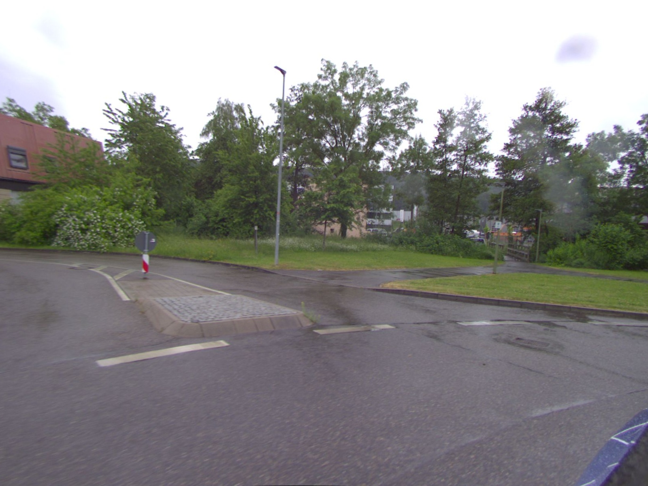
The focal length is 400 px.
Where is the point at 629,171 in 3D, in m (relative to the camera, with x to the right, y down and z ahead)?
(29.31, -6.58, 40.29)

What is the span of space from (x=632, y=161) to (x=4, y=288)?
49224 millimetres

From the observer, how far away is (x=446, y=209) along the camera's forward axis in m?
36.0

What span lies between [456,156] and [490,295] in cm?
2579

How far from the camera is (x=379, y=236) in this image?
123ft

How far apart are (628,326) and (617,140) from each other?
1483 inches

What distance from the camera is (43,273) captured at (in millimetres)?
11304

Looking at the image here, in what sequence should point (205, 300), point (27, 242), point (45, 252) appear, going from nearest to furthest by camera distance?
1. point (205, 300)
2. point (45, 252)
3. point (27, 242)

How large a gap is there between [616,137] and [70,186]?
4546 cm

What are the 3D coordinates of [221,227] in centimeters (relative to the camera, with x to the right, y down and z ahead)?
(-696, -99, 2693)

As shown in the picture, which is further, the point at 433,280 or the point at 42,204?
the point at 42,204

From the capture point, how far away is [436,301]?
33.8ft

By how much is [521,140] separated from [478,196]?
841cm

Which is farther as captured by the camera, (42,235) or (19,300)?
(42,235)

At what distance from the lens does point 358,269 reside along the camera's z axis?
59.2 feet

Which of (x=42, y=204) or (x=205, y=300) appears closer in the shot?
(x=205, y=300)

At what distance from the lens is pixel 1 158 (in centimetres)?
2457

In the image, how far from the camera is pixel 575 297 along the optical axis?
10.9 meters

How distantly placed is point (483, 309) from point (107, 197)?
19730 millimetres

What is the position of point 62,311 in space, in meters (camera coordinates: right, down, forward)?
(-4.58, 1.15, 6.80)

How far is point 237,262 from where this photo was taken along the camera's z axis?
17.3 m

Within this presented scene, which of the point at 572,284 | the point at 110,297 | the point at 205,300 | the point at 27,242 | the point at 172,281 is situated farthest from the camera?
the point at 27,242

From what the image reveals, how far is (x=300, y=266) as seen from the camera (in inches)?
670
